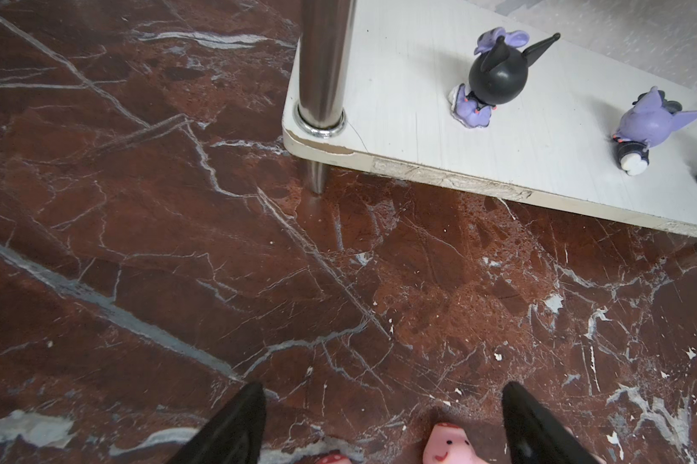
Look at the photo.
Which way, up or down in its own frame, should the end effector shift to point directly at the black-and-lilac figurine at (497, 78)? up
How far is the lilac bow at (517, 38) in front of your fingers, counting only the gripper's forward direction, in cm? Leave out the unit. 14
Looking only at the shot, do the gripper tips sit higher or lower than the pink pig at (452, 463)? higher
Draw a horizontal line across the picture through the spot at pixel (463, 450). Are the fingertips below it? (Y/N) N
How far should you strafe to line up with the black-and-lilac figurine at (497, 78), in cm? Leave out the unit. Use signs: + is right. 7
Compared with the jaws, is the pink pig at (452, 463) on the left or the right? right
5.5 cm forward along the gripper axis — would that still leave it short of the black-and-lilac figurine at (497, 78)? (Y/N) Y
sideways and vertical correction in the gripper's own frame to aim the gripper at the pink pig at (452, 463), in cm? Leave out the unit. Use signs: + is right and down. (4, 9)
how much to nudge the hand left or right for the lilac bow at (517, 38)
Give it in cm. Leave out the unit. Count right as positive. 8
